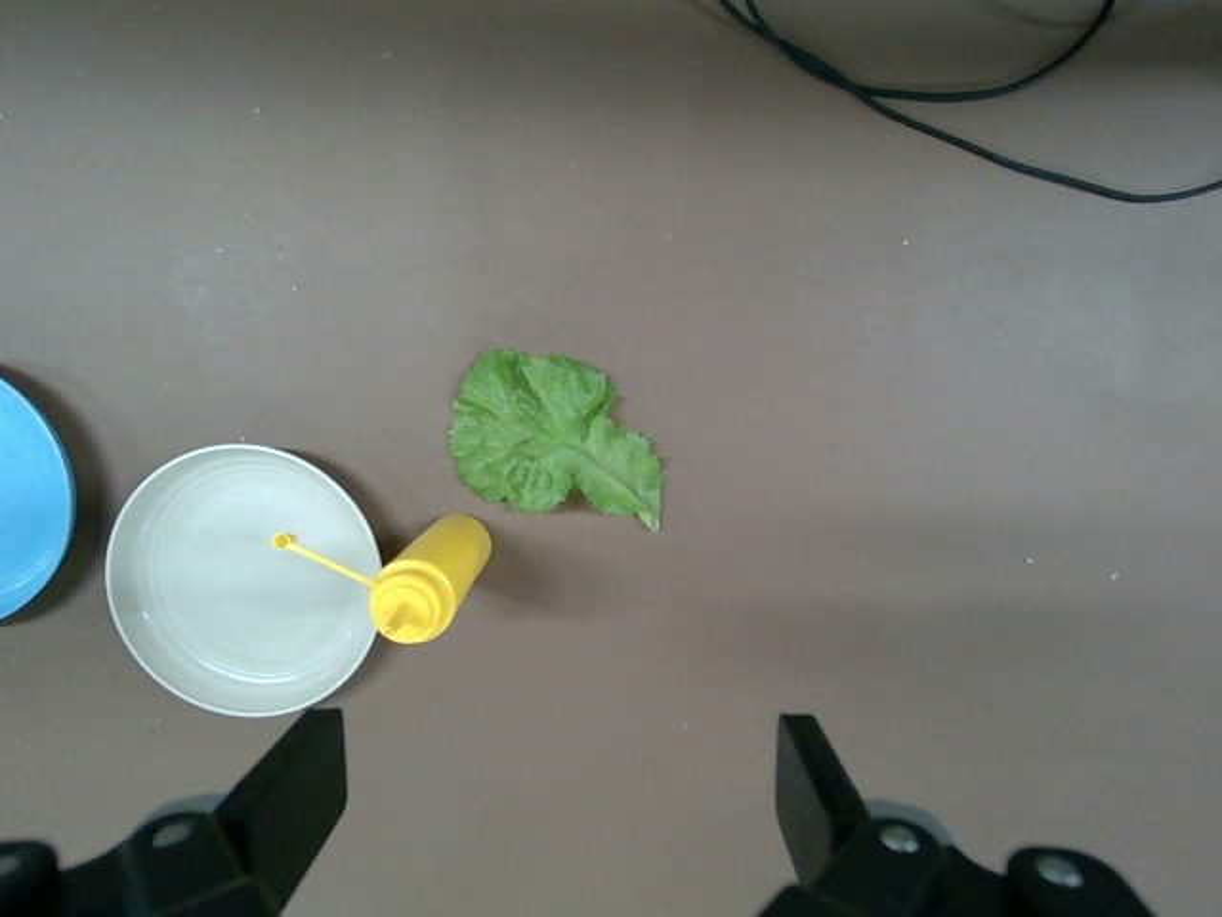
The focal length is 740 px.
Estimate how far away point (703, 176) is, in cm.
50.8
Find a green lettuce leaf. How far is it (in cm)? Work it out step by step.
Pixel: (537, 438)
Opposite edges: (453, 420), (651, 449)
Span in pixels = √((651 - 453)² + (449 - 420)²) = 200 px
True span ≈ 14.4 cm
Distance from the camera = focal length × true span / span in pixels = 740 × 14.4 / 200 = 53.3 cm
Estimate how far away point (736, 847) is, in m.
0.571
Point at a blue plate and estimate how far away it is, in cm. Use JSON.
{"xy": [35, 472], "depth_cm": 52.5}
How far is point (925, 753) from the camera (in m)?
0.559
